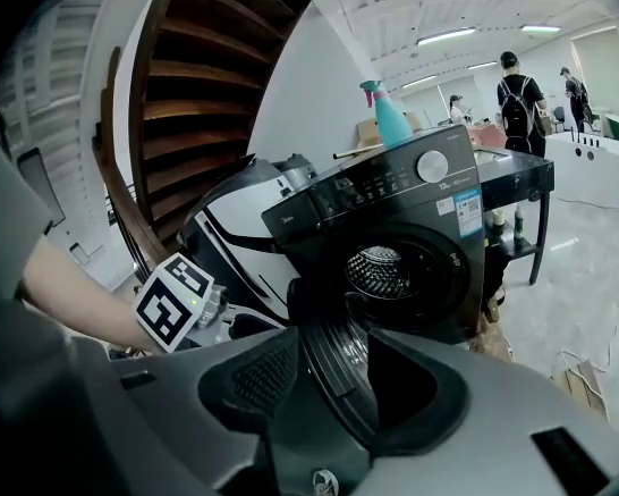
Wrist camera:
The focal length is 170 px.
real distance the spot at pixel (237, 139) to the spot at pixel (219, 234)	137 centimetres.
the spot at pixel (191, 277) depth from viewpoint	19 centimetres.
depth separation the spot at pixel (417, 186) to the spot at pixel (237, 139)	129 centimetres.
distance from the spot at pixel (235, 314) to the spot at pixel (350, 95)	192 centimetres.
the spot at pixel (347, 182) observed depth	37 centimetres.
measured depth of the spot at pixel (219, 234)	81 centimetres.
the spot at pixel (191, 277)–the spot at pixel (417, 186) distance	43 centimetres.
